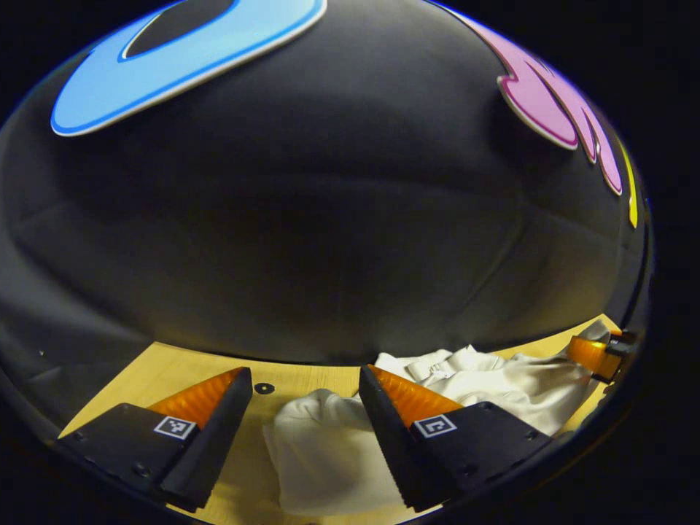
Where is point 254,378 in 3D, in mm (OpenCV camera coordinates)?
(-113, 167, 240)

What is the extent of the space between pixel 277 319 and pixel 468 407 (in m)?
0.18

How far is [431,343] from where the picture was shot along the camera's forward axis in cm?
24.5

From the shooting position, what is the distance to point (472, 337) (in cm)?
24.8

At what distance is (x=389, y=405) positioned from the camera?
92 mm

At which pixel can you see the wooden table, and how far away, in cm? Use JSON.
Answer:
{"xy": [181, 364], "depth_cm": 23.3}

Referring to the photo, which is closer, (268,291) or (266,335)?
(268,291)

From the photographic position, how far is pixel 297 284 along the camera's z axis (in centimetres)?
17.8

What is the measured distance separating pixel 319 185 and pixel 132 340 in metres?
0.41

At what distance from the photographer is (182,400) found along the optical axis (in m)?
0.07

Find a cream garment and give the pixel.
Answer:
(480,386)

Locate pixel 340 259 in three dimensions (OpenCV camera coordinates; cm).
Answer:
(-0.6, -0.2, 16.6)

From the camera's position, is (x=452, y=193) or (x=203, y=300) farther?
(x=203, y=300)

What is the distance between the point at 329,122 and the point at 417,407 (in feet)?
0.58

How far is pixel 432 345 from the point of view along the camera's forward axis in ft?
0.82

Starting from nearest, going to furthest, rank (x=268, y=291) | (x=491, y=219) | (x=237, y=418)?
(x=237, y=418), (x=491, y=219), (x=268, y=291)

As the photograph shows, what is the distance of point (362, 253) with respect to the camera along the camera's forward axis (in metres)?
0.16

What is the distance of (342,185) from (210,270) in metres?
0.13

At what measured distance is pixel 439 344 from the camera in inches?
9.86
